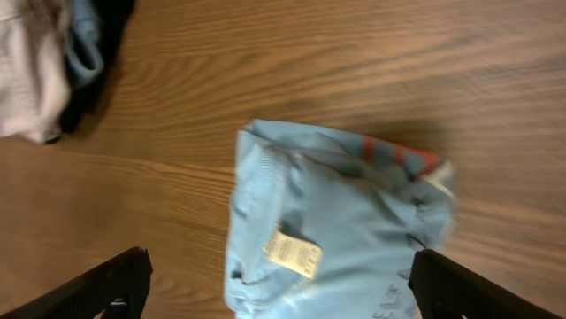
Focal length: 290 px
**Please report how much more distance separates the camera from the spot at pixel (51, 277) than from the spot at pixel (155, 294). I need it in cm. Number only.**
13.2

**What depth does the camera see the spot at pixel (390, 144) at? I need it in cm. Number only.**
23.0

**Work out how far the spot at pixel (546, 168) is from the camera's viewpoint. I need it in cm. Number only.**
19.6

**I'd like the distance from the camera to the spot at pixel (348, 49). I need it in cm. Number only.**
24.1

**For this image, determine the depth of the spot at pixel (527, 18). I need it in cm. Number only.**
18.8

**For this image, determine the depth of the spot at pixel (428, 168). I need it in cm. Number only.**
21.9

